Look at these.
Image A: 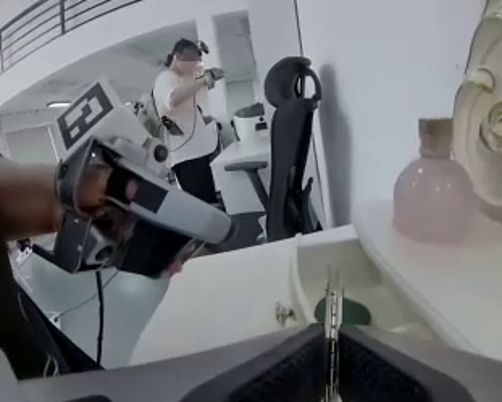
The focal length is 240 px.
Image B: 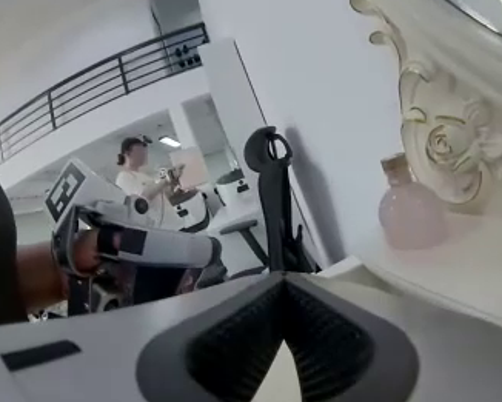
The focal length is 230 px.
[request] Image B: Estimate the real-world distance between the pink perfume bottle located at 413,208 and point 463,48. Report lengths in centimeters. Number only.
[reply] 17.0
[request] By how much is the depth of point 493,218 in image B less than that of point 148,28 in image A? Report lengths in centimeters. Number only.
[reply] 288.5
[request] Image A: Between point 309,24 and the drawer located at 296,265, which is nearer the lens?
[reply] drawer located at 296,265
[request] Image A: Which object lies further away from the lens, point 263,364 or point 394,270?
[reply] point 394,270
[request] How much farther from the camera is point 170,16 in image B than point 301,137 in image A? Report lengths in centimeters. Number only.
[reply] 238.3
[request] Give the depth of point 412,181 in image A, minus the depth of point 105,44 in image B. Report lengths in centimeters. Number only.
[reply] -305.8
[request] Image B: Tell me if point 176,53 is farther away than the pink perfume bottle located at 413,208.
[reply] Yes
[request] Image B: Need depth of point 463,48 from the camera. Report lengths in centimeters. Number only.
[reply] 12.0
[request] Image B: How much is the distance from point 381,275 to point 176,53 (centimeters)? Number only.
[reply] 434.6
